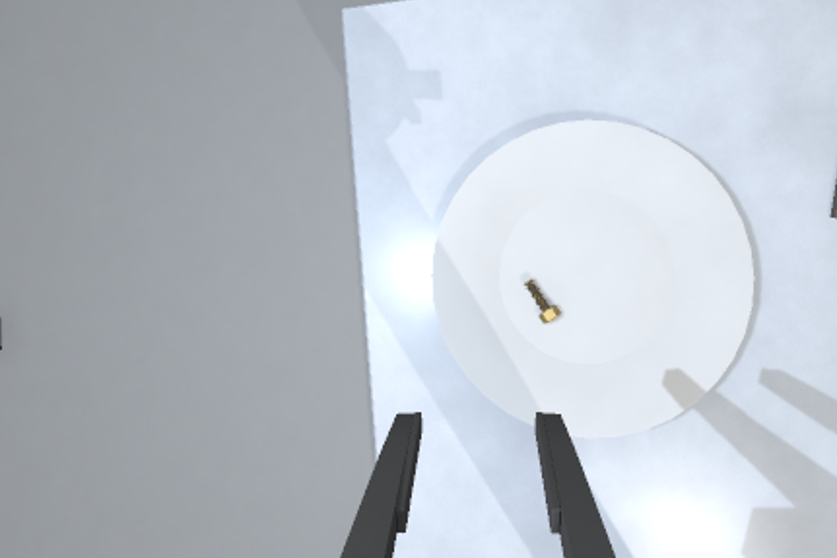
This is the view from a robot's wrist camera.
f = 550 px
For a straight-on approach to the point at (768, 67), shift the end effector 201 millimeters to the right and 95 millimeters up.
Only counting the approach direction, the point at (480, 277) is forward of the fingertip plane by 238 millimeters.
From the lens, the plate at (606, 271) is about 381 millimeters away.
